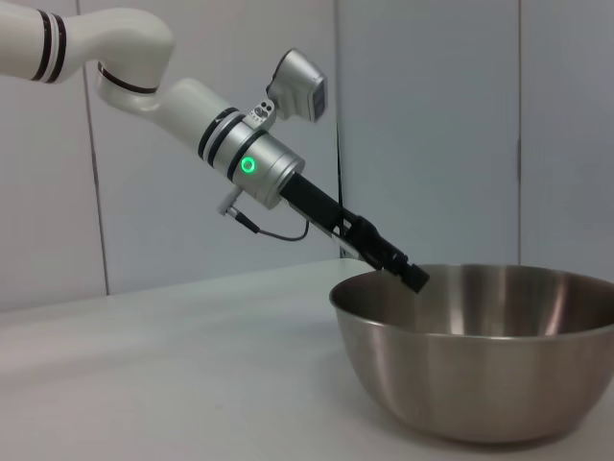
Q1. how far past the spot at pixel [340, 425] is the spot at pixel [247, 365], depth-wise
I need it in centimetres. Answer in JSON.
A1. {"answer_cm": 12.9}

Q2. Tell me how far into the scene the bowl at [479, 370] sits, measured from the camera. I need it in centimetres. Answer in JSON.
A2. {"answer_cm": 36.4}

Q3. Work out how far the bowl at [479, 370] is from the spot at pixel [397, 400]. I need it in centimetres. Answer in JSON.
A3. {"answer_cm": 6.8}

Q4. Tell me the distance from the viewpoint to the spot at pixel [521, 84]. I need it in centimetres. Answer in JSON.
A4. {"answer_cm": 69.5}

